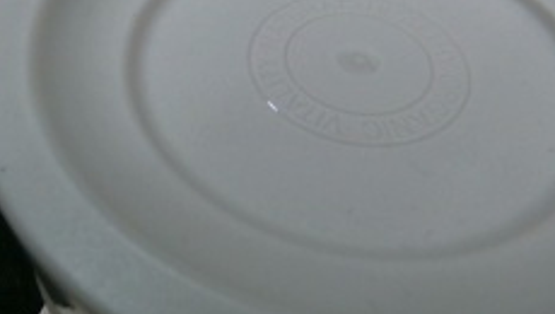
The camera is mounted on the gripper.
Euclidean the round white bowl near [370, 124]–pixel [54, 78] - 0.03 meters
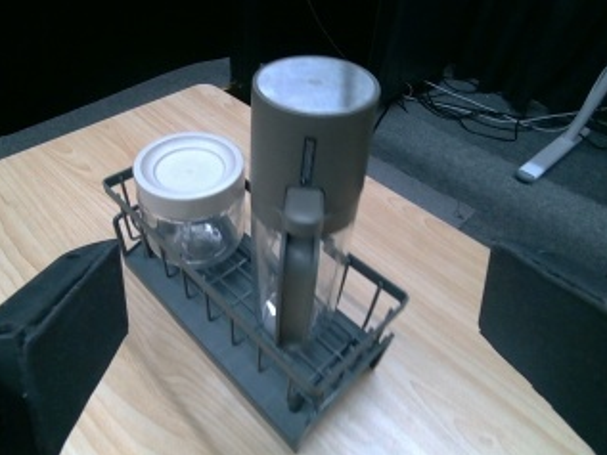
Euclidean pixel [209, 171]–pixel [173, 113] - 0.33 meters
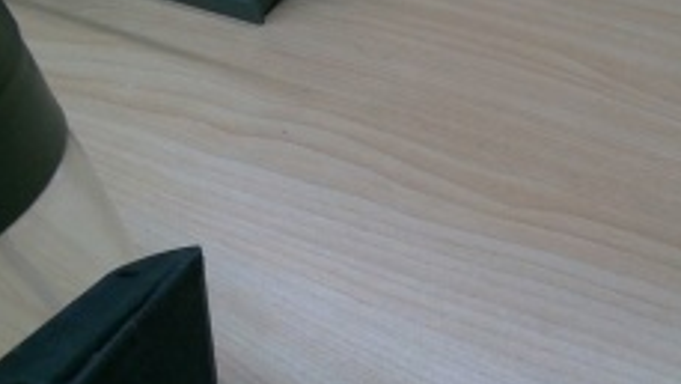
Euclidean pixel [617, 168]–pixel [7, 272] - 0.23 meters
